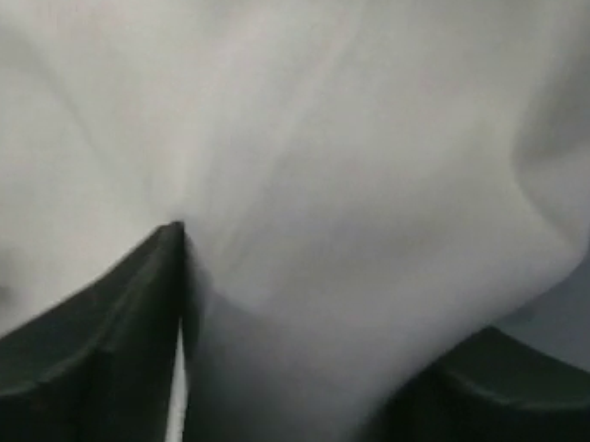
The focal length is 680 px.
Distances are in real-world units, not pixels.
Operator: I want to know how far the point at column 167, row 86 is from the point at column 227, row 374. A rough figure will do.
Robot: 6 cm
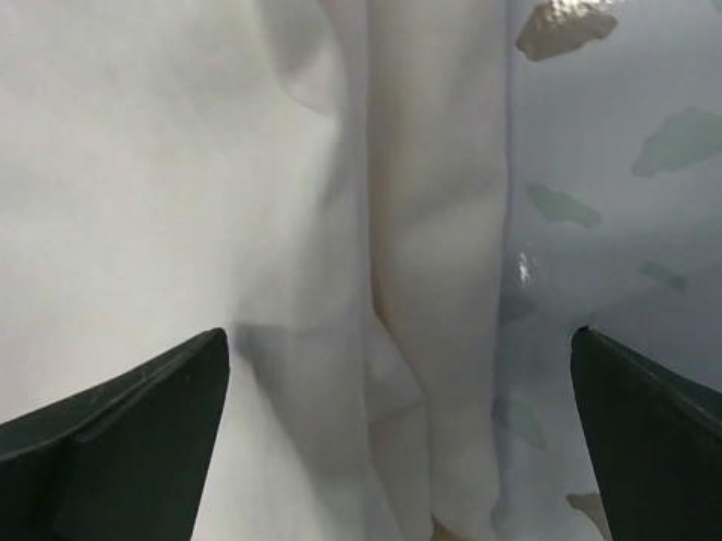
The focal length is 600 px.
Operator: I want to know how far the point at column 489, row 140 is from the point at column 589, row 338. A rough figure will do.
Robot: 5 cm
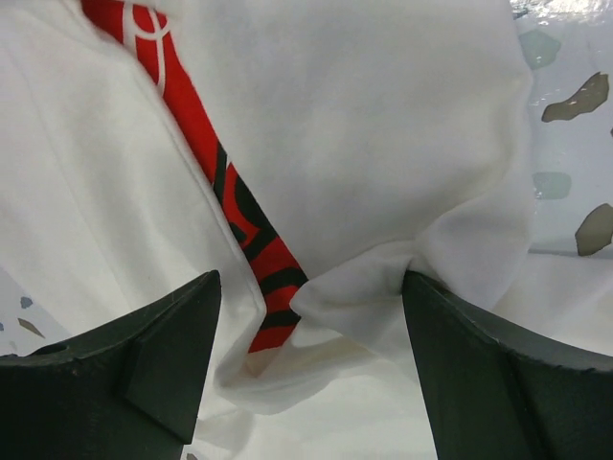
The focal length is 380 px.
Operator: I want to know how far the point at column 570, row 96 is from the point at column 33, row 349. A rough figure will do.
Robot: 31 cm
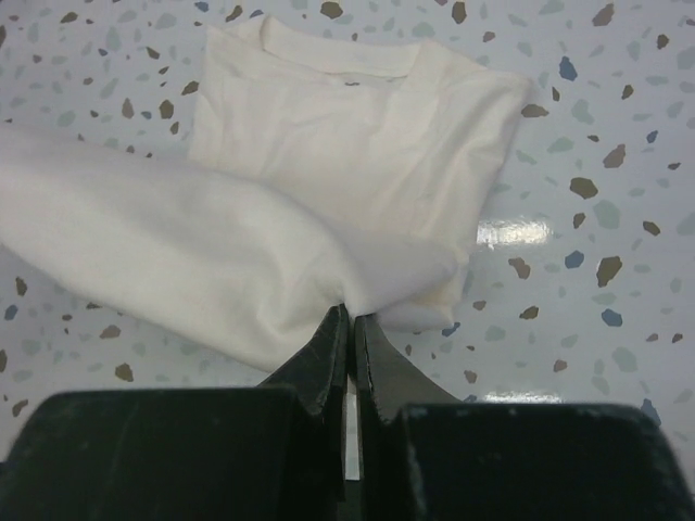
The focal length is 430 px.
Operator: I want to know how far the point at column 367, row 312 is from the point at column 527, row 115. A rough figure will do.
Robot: 28 cm
